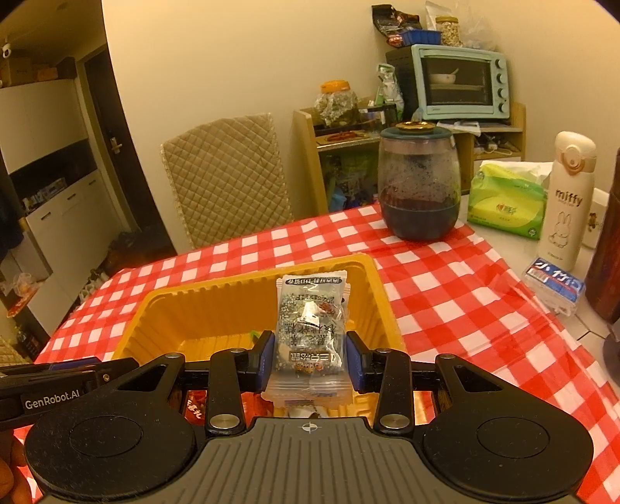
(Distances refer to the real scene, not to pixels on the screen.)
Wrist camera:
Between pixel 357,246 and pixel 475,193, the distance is 217 millimetres.
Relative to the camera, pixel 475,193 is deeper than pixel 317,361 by 273 millimetres.
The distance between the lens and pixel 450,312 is 289 millimetres.
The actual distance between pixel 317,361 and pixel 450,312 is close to 220 millimetres.
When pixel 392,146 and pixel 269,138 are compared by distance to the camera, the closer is pixel 392,146.
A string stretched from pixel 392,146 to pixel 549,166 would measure 279 millimetres.
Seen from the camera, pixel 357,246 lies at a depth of 429 millimetres.
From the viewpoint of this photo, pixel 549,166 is 328 millimetres away.
